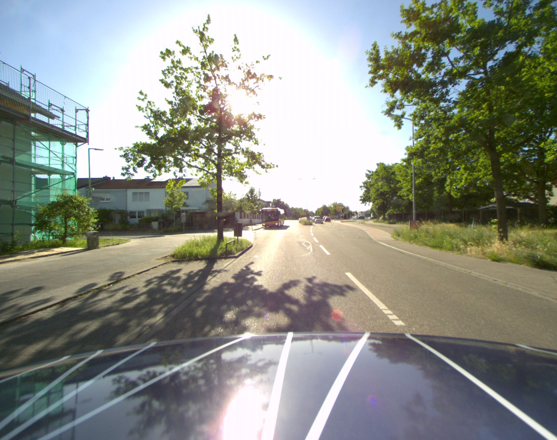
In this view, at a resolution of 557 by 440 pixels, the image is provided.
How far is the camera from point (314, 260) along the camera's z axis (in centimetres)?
882

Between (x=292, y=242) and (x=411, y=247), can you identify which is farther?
(x=292, y=242)

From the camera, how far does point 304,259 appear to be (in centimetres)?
907

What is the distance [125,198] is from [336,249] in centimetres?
3575

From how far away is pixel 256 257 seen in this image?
379 inches

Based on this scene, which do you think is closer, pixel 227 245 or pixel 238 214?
pixel 227 245

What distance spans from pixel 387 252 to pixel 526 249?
479cm

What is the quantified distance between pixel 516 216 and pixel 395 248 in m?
16.8

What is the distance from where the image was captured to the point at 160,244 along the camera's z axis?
44.8 feet

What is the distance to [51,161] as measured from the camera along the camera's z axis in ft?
43.0

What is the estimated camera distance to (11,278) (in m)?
6.53

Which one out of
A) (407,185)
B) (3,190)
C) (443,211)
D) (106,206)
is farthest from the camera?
(106,206)

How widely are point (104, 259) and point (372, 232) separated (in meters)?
23.0

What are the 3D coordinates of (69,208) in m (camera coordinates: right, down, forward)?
(-10.27, -0.59, 11.85)

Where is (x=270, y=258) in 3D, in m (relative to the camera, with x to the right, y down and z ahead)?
(-0.29, 1.54, 9.22)

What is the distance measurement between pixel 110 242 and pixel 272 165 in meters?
11.0

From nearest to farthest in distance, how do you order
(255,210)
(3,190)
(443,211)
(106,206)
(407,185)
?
(3,190)
(407,185)
(443,211)
(106,206)
(255,210)

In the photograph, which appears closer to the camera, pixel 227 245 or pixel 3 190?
pixel 227 245

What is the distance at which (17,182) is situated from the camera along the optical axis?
12421mm

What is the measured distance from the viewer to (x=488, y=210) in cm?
2263

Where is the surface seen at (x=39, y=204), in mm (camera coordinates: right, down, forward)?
(-12374, -793, 12616)

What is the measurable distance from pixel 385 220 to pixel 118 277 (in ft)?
167

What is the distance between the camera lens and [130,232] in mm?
27520
